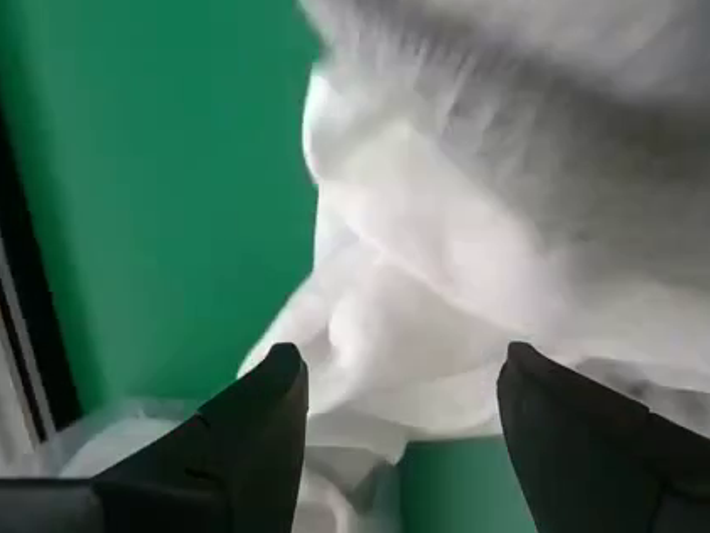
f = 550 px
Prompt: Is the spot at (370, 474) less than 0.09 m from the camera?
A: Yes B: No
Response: B

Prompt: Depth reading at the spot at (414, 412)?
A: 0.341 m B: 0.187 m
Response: B

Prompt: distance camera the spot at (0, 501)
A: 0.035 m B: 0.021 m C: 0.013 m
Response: A

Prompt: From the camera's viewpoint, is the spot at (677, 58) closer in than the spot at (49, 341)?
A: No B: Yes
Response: B

